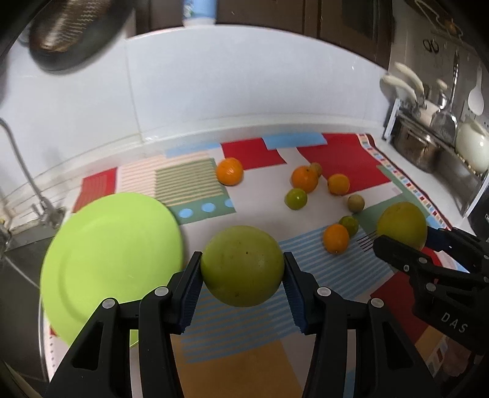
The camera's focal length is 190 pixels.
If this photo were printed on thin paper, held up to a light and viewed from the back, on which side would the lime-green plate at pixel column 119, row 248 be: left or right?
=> right
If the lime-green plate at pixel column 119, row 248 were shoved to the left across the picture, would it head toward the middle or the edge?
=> the edge
